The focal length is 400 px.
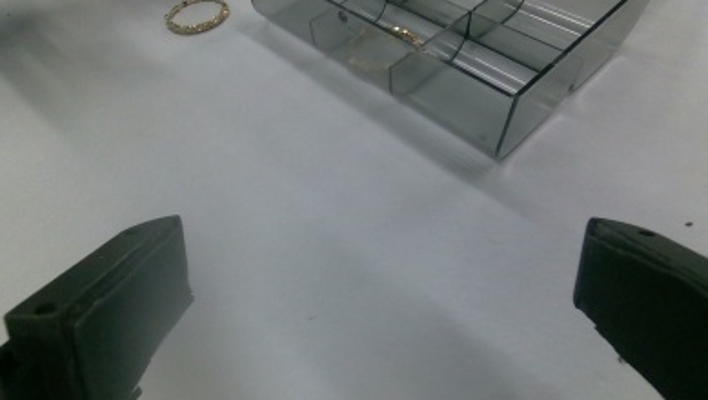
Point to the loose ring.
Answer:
[197,11]

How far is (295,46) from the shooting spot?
0.790 feet

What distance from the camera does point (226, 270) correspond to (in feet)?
0.53

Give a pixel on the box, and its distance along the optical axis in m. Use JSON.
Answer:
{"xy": [452, 50], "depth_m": 0.221}

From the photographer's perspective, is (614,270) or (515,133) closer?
(614,270)

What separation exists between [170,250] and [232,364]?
83 mm

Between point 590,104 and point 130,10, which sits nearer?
point 590,104

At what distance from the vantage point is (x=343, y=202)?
0.18 meters

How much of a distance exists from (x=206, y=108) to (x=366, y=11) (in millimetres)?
118

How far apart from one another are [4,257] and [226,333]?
11.8 cm

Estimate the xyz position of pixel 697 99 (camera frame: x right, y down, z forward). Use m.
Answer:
(0.165, -0.048, 0.193)

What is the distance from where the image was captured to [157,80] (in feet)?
0.77

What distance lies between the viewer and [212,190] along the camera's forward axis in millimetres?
186

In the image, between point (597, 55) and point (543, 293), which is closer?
point (543, 293)

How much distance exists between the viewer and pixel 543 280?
0.15 metres

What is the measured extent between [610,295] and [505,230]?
0.274 ft

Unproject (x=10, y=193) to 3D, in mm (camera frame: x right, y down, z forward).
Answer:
(-176, -3, 197)

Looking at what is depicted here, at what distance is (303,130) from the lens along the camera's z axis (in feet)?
0.67

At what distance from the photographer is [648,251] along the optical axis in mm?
72
